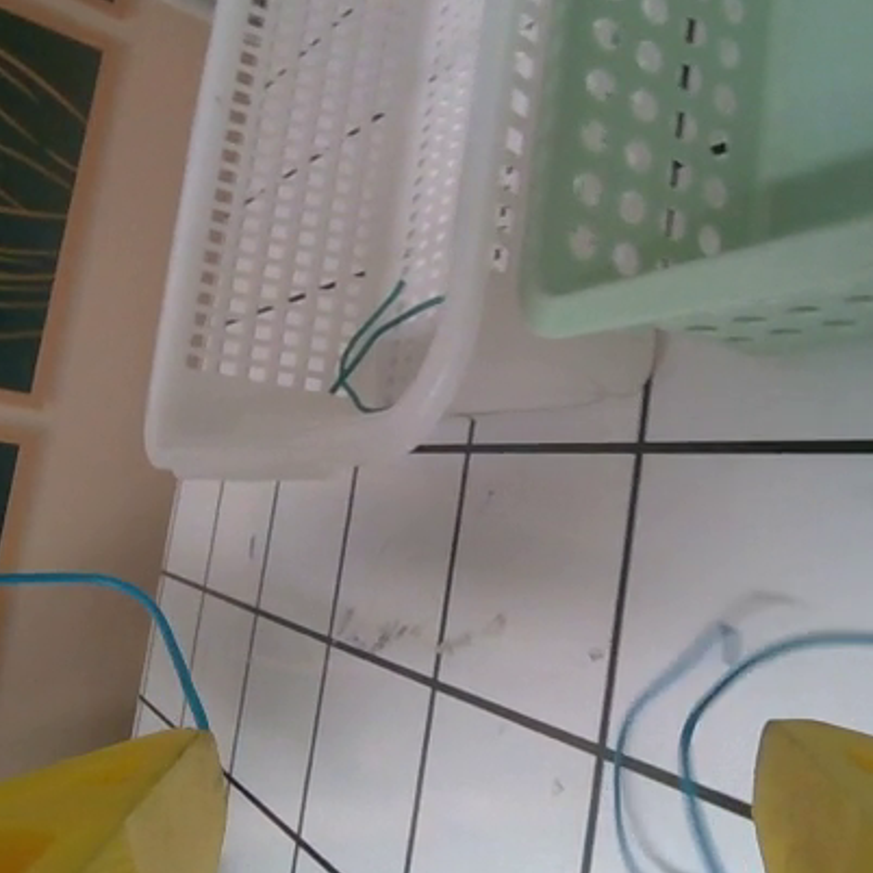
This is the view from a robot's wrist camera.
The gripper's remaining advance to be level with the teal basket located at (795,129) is 20.4 cm.
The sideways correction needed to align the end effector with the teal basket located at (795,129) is 9.5 cm right.
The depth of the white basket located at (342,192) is 45.1 cm.
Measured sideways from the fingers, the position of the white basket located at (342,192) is 7.0 cm left.
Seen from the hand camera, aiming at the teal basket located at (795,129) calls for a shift up.
